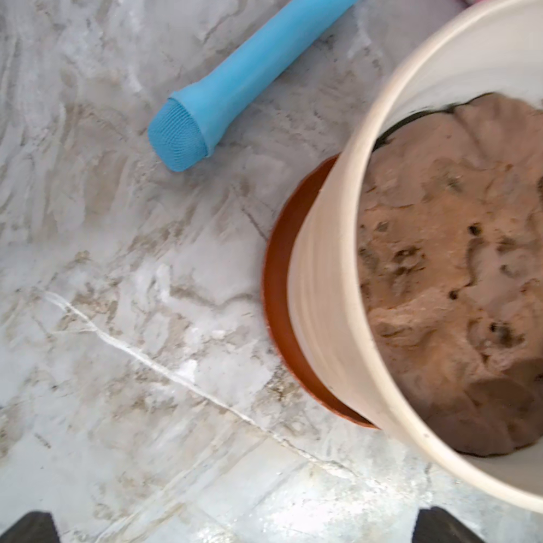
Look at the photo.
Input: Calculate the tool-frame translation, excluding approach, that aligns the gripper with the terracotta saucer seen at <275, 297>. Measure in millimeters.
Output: right by 31 mm / down by 31 mm
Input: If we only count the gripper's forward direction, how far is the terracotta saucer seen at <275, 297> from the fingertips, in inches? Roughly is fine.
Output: 8 in
